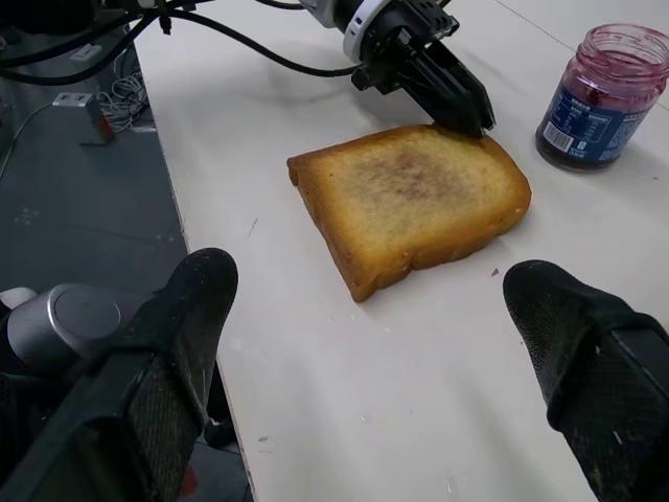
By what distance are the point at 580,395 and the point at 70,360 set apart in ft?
1.25

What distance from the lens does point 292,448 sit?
0.613 feet

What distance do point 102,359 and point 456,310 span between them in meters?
0.19

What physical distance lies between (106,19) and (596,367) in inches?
12.71

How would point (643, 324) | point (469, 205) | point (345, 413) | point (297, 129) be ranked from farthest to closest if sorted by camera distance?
point (297, 129) > point (469, 205) > point (345, 413) > point (643, 324)

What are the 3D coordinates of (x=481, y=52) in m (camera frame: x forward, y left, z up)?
(0.387, -0.144, 0.187)

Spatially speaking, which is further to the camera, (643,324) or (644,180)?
(644,180)

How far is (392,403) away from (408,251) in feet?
0.26

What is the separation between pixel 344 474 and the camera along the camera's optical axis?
180mm

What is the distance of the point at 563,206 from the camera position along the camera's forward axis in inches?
10.57

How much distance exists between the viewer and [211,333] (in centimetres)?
8.8

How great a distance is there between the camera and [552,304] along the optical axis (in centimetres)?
8.3

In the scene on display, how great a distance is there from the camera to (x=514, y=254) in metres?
0.25

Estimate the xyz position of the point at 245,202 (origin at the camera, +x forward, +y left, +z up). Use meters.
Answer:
(0.278, 0.056, 0.032)

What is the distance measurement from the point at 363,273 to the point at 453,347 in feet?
0.20

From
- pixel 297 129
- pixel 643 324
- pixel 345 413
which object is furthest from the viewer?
pixel 297 129

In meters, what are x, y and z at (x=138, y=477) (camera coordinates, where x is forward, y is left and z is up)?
(0.061, 0.028, -0.034)

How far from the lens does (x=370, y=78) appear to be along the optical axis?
0.29m

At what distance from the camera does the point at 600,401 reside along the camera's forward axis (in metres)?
0.07

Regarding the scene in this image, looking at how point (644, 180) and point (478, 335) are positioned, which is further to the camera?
point (644, 180)

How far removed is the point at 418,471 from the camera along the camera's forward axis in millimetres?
179

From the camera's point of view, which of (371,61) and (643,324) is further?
(371,61)
